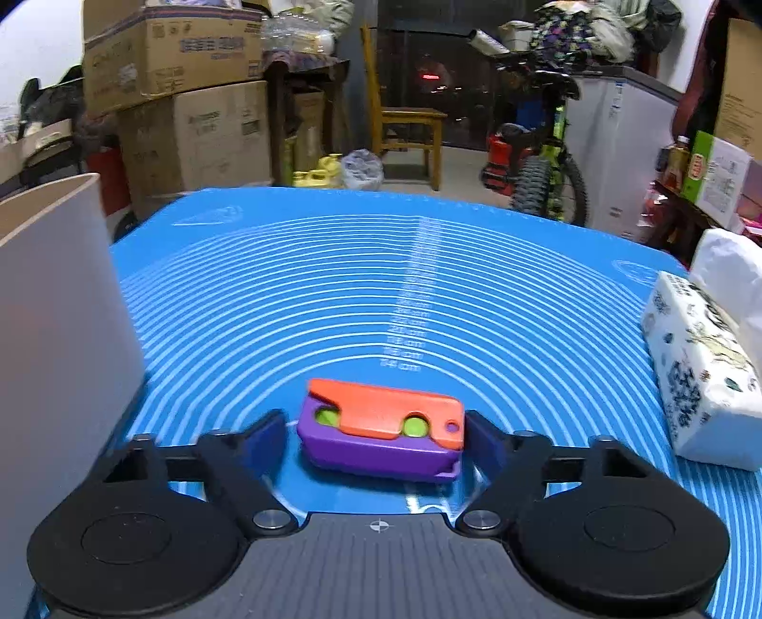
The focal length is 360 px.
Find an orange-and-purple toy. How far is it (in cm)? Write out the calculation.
Position in the image: (353, 428)
Edge pixels: (298, 420), (463, 442)
Span in pixels = √((463 - 298)² + (442 - 420)²) = 166 px
Actual span ≈ 6.6 cm
Distance from the camera = focal length · actual span / span in pixels = 360 · 6.6 / 166 = 14.3 cm
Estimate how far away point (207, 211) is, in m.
0.376
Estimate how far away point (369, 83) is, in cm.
147.4
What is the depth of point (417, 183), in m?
1.876
